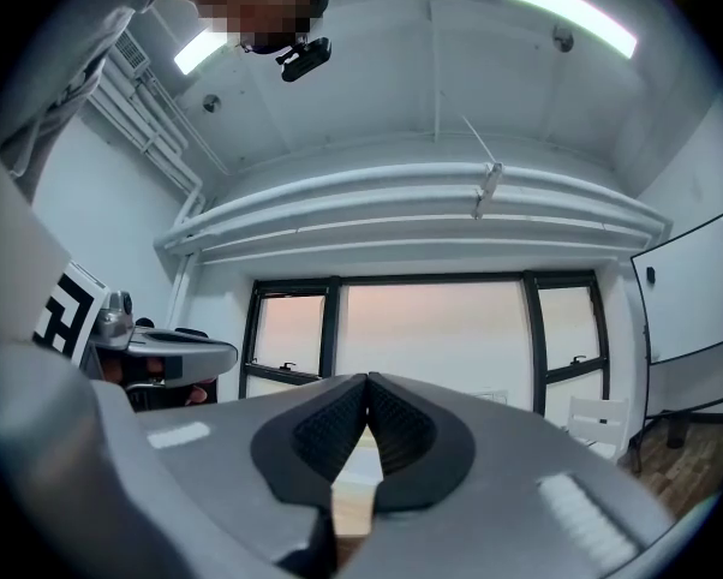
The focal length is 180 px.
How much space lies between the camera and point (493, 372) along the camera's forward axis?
3.573 feet

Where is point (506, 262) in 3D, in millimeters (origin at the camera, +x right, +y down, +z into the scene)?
(1033, -187, 1065)

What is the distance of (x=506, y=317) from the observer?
117.2cm

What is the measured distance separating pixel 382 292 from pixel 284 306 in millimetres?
919

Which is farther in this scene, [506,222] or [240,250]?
[240,250]

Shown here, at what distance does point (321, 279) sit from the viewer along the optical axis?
5.077 ft

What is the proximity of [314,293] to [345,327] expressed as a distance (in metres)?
0.395

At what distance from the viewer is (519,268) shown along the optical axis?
1.126 metres

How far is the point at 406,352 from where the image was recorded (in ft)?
4.234

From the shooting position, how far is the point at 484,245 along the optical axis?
3.468ft

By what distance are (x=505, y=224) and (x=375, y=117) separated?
4.833ft

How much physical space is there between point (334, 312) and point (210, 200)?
219.1cm

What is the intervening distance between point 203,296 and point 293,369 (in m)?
1.190

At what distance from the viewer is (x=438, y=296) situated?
1.348m

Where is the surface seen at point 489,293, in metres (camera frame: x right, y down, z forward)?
(1.020, 0.041, 1.254)

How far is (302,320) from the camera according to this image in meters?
1.538

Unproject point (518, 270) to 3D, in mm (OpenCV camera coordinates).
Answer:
(1266, -141, 1168)

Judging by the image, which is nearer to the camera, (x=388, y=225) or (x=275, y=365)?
(x=388, y=225)

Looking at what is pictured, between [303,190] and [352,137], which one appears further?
[352,137]

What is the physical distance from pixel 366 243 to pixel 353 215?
0.889 feet

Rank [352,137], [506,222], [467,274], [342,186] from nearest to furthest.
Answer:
[342,186] < [506,222] < [467,274] < [352,137]

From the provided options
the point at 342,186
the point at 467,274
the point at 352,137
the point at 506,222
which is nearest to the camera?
the point at 342,186

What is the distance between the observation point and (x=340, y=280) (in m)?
1.513
